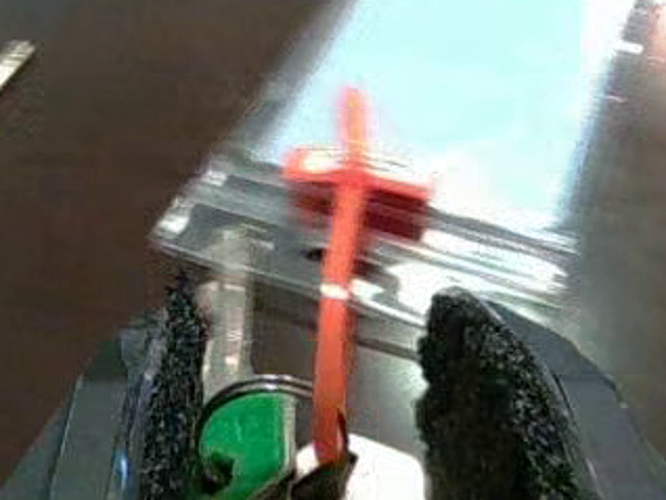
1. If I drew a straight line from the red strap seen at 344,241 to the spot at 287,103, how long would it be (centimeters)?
5 cm
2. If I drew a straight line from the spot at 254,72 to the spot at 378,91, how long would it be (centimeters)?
3 cm
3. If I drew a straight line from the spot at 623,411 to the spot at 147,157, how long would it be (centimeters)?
11 cm
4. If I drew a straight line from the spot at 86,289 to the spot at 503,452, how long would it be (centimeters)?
8 cm
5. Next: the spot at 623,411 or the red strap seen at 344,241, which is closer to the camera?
the spot at 623,411
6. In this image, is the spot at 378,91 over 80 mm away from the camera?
yes
